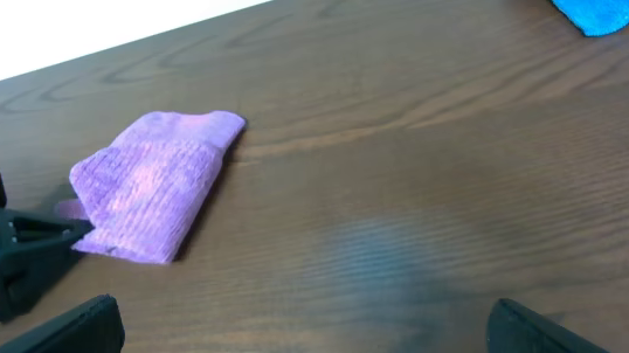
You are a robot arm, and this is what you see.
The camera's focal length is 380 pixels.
What is the depth value of the spot at pixel (358, 212)? (Unit: meters) Tell me briefly.
Approximately 0.304 m.
Looking at this photo, what's the depth of the spot at pixel (551, 292)? (Unit: meters) Tell me briefly.
Maybe 0.234 m.
Please tell me the depth of the spot at pixel (313, 350) as seen from the camera. (Unit: meters) Tell me briefly.
Somewhere near 0.241 m.
Please estimate how far the spot at pixel (313, 350) lies from the spot at pixel (358, 212). (Unit: meters) Tell me briefly.
approx 0.110 m
